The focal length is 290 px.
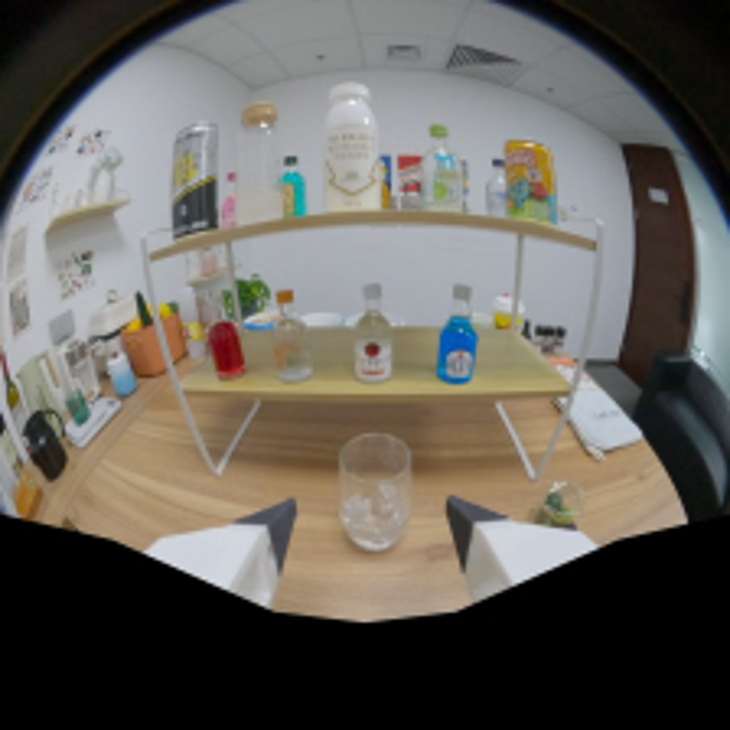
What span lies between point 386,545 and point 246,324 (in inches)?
23.87

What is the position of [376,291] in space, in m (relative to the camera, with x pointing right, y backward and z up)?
(0.011, -0.266, 0.072)

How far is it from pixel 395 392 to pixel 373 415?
0.777ft

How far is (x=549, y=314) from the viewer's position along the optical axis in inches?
78.66

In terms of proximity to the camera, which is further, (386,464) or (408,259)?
(408,259)

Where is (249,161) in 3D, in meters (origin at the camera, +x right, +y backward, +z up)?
(-0.108, -0.196, 0.192)

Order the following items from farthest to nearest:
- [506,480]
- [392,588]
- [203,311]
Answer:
[203,311] > [506,480] > [392,588]

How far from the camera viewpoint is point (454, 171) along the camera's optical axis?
0.20 m

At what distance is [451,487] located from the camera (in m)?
0.35

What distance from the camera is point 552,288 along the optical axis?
1896 mm

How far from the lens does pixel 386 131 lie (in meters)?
1.48

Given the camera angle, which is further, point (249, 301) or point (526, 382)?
point (249, 301)

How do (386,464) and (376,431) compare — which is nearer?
(386,464)

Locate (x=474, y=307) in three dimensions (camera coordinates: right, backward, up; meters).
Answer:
(0.835, -2.044, 0.453)

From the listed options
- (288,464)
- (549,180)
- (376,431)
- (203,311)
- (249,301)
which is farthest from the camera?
(249,301)

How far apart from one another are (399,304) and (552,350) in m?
1.48

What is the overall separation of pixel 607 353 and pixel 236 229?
3167 millimetres

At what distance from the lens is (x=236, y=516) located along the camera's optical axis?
308 mm

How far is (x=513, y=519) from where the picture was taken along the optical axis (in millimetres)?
285

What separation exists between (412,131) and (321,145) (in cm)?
65.7

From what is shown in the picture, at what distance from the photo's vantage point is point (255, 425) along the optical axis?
0.49 meters

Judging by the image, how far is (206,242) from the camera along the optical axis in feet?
0.72

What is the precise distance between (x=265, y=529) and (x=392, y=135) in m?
2.21
